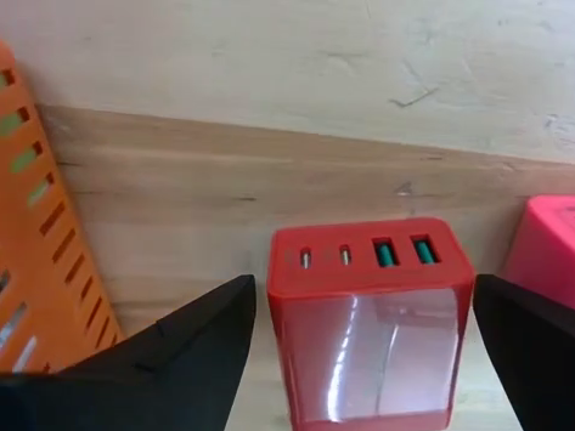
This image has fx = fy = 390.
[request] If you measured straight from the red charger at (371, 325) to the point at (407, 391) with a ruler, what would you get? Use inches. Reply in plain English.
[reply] The 3D distance between the red charger at (371, 325) and the point at (407, 391) comes to 0.9 in.
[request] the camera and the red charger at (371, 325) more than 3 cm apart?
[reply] yes
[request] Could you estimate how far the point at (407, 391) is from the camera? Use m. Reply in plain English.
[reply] Along the camera's viewing axis, the point at (407, 391) is 0.090 m out.
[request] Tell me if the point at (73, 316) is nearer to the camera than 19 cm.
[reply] yes
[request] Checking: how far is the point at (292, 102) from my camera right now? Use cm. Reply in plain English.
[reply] Seen from the camera, the point at (292, 102) lies at a depth of 7.9 cm.
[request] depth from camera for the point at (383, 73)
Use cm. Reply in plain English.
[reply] In camera coordinates, the point at (383, 73) has a depth of 7.5 cm.
